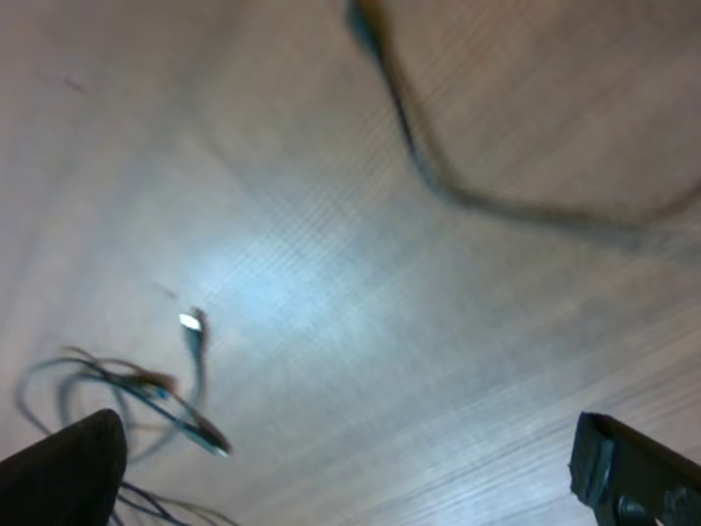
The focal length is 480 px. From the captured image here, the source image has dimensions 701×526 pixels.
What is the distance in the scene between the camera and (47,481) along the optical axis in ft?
0.24

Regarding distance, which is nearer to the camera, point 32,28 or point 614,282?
point 614,282

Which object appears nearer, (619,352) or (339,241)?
(619,352)

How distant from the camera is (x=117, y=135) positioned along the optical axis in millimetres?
262

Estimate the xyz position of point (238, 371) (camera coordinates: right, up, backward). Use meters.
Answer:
(-0.067, -0.065, -0.285)

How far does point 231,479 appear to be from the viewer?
1.069ft

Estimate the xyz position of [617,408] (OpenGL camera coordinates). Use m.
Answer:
(0.110, -0.060, -0.193)

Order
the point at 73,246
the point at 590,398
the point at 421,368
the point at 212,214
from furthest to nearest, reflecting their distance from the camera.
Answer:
the point at 73,246 → the point at 212,214 → the point at 421,368 → the point at 590,398

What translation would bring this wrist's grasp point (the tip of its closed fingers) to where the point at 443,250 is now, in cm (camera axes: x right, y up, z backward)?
(3.9, 4.0, -10.8)

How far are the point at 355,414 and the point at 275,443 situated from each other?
68 millimetres

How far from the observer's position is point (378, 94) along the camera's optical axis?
192 millimetres

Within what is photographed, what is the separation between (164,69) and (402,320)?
169mm

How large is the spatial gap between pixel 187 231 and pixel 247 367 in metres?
0.09

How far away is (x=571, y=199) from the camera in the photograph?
0.17m

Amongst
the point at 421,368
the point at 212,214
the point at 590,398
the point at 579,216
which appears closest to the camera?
the point at 579,216

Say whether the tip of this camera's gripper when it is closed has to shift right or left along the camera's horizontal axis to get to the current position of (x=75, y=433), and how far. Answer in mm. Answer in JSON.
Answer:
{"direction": "left", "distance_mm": 48}

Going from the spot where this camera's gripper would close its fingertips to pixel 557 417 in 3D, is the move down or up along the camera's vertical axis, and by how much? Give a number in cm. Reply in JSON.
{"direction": "down", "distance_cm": 3.3}

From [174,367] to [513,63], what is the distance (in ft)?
0.87

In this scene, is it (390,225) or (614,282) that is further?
(390,225)

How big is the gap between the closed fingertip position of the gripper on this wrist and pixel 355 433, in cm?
17.7

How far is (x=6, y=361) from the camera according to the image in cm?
40.8

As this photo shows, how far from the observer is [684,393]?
0.18 m

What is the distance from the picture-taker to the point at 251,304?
261mm

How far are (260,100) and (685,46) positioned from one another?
0.16 m

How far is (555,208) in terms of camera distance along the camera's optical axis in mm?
178

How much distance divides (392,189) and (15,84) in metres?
0.24

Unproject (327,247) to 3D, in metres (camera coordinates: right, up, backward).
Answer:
(-0.011, 0.007, -0.227)
